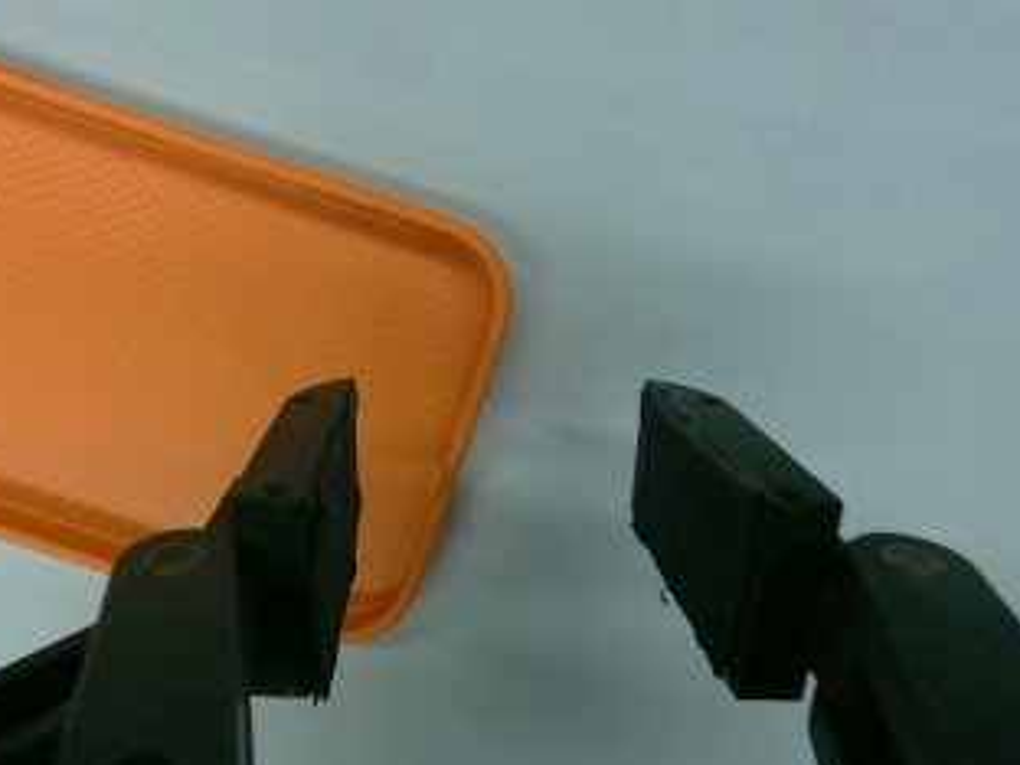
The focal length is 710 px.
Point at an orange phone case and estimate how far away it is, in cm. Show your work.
Location: (73, 292)
Opposite edges: (4, 539), (141, 119)
Span in the image = sqrt((141 - 4)^2 + (539 - 119)^2) = 442 px
True span ≈ 7.6 cm
Distance = focal length * true span / span in the image = 710 * 7.6 / 442 = 12.2 cm
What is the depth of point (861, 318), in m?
0.127
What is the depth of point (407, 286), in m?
0.126
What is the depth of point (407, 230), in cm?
12.3
